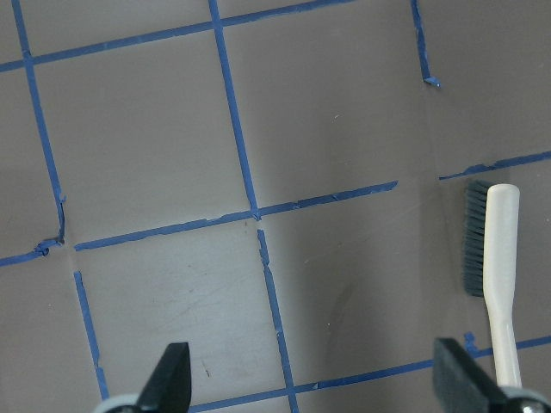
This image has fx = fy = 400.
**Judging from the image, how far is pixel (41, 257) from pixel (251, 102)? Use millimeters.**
Taking depth into account, pixel (41, 257) and pixel (251, 102) are 332 mm apart.

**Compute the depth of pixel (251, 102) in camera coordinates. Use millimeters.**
From where the picture was taken, pixel (251, 102) is about 498 mm away.

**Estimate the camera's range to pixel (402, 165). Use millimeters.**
Along the camera's viewing axis, pixel (402, 165) is 504 mm out.

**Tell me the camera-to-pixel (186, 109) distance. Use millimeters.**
The camera is separated from pixel (186, 109) by 498 mm.

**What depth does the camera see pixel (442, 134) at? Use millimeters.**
Pixel (442, 134) sits 502 mm from the camera.

